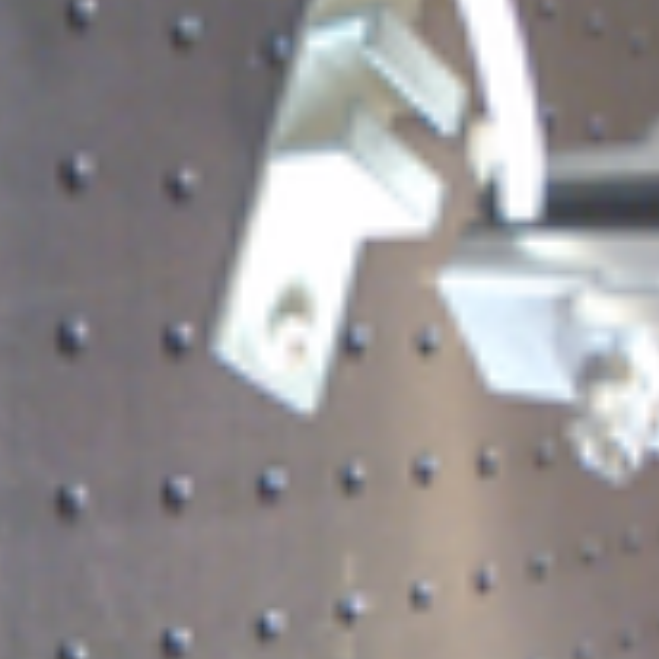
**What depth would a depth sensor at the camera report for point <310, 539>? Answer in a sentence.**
Point <310, 539> sits 0.235 m from the camera.

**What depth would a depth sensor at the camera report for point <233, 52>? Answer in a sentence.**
Point <233, 52> sits 0.218 m from the camera.

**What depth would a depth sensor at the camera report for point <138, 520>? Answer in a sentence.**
Point <138, 520> sits 0.205 m from the camera.

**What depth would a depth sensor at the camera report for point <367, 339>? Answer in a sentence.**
Point <367, 339> sits 0.245 m from the camera.

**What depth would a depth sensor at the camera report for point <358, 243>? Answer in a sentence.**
Point <358, 243> sits 0.242 m from the camera.

